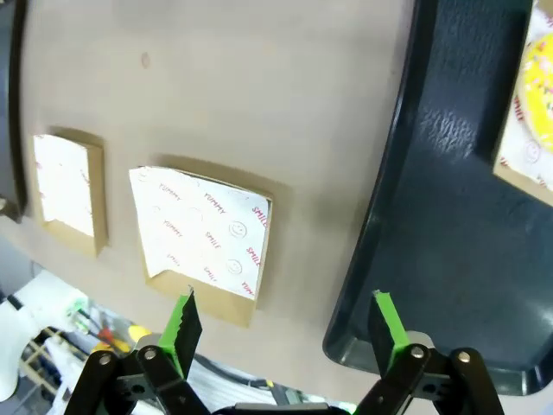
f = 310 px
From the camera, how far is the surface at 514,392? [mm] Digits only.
245
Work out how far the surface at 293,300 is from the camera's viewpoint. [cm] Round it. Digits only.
30
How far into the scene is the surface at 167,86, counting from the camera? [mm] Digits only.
253
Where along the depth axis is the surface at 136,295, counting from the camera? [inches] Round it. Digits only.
15
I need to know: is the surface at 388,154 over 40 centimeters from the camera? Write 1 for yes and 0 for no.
0
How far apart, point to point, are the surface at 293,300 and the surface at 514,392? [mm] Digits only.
288
